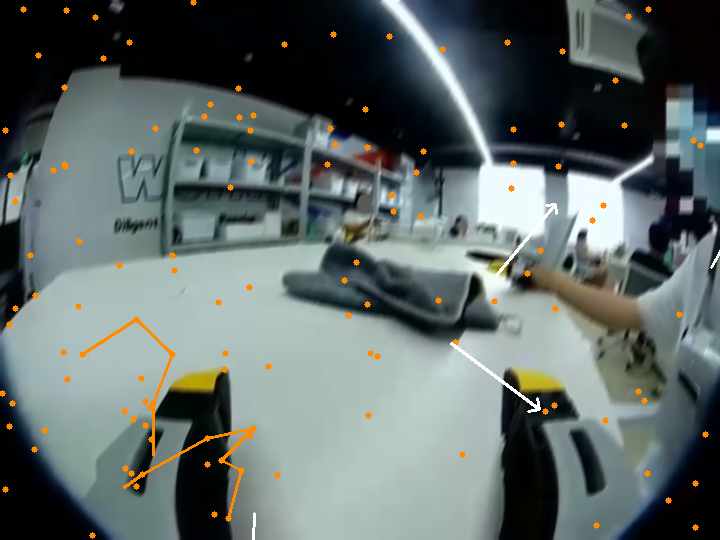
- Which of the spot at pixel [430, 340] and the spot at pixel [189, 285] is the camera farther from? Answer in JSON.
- {"estimate": "spot at pixel [189, 285]"}
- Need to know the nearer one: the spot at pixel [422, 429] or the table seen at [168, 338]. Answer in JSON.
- {"estimate": "spot at pixel [422, 429]"}
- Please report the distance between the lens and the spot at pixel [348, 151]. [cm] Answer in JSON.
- {"estimate_cm": 403}
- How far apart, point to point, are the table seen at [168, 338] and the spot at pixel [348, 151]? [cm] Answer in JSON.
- {"estimate_cm": 446}
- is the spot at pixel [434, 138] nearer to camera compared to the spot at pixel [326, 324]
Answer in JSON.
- {"estimate": false}
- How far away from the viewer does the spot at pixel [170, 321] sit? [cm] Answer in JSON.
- {"estimate_cm": 23}
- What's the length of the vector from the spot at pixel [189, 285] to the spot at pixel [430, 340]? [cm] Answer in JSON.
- {"estimate_cm": 45}
